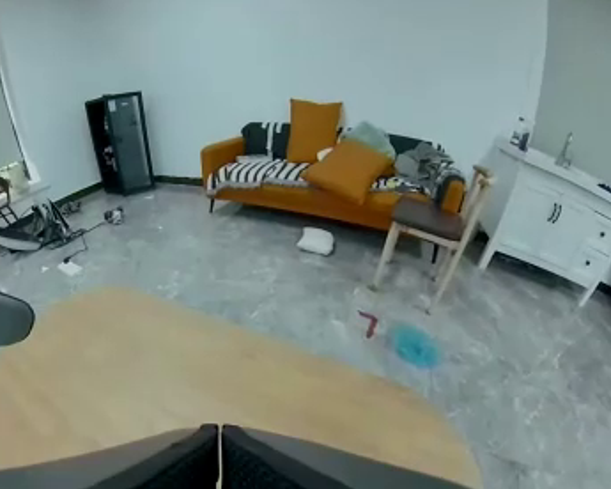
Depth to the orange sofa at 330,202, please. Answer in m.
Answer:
1.705
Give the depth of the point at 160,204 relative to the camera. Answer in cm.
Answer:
220.9
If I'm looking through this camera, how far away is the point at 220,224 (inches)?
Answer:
75.7
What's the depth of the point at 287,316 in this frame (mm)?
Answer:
1175
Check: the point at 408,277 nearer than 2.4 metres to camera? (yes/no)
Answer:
Yes
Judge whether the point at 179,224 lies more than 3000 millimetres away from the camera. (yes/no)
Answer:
No
